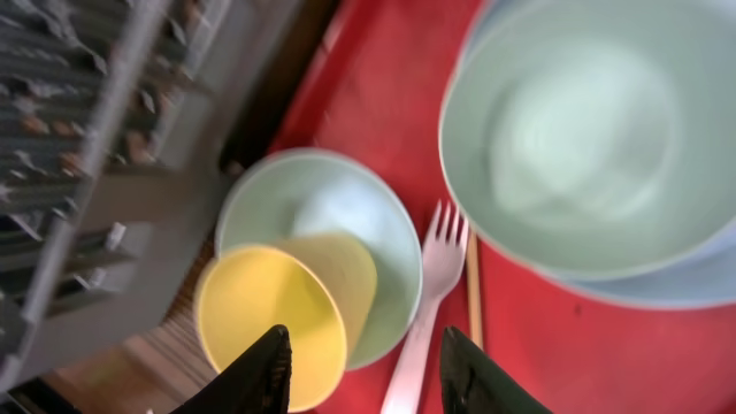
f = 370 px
(1) How much should the claw move across and up or down to aim at the red plastic tray seen at (x=374, y=98) in millimeters? Digits only. Count right and down as positive.
Solution: [5, -37]
(2) You're trying to reach the pale mint-green bowl seen at (x=345, y=207). Move left or right?
Solution: left
(3) How far forward along the gripper's pointing direction does the pale mint-green bowl seen at (x=345, y=207) sit relative to the gripper's fingertips in millimeters? Digits only.
Solution: 138
(4) Distance of the red plastic tray seen at (x=374, y=98) from the lens in millimeters? Digits only.
Solution: 223
